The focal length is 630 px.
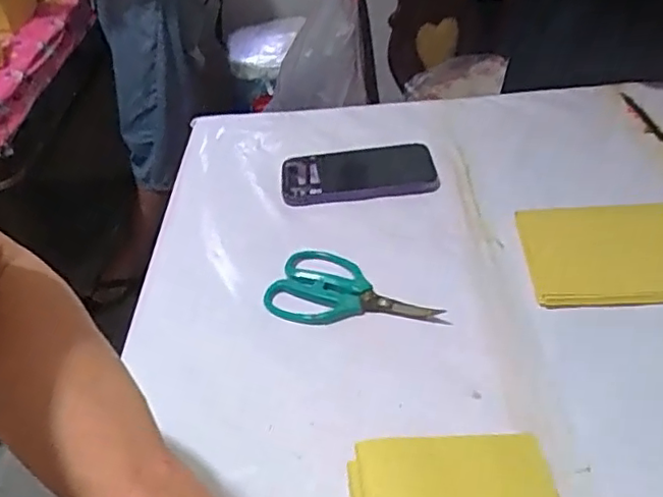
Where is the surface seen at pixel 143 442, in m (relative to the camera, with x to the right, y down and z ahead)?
(-0.083, 0.086, 0.279)

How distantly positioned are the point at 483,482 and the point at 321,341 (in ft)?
0.62

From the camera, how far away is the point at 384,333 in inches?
20.62

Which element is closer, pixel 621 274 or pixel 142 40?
pixel 621 274

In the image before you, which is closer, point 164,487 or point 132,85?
point 164,487

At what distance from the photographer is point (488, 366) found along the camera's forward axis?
499mm

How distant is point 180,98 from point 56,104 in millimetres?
402

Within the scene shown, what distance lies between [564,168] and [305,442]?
527 millimetres

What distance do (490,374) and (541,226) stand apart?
16.8 cm

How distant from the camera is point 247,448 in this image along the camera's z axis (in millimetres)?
455

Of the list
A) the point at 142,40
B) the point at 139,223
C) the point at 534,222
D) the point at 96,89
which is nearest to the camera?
the point at 534,222

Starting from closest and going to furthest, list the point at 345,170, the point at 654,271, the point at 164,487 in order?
the point at 164,487 → the point at 654,271 → the point at 345,170

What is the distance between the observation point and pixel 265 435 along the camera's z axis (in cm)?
46.0

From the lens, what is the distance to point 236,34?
1.95 m

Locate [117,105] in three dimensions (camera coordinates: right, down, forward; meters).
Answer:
(-0.557, -0.373, 1.645)

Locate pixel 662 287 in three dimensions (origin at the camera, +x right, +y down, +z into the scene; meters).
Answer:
(0.272, 0.032, 0.526)

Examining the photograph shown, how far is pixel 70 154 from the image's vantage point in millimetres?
1756

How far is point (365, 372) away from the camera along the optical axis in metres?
0.49

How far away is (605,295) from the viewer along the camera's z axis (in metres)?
0.53

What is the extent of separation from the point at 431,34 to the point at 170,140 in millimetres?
724

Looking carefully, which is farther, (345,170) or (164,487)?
(345,170)

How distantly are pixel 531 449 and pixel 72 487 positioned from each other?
267 mm

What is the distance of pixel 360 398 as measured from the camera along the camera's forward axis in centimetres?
47.4
